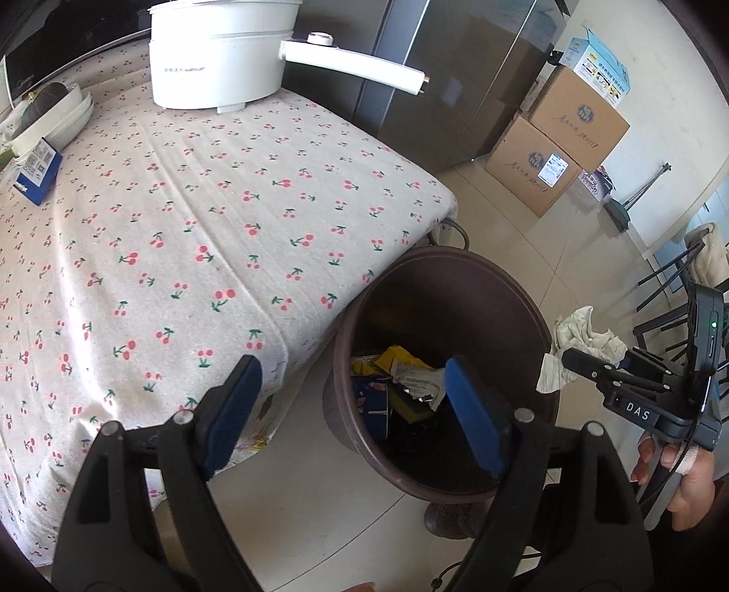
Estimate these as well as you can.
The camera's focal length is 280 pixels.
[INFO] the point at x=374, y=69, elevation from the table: 9 cm
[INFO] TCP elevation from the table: 4 cm
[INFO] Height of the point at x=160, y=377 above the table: 0 cm
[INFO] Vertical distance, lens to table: 16 cm
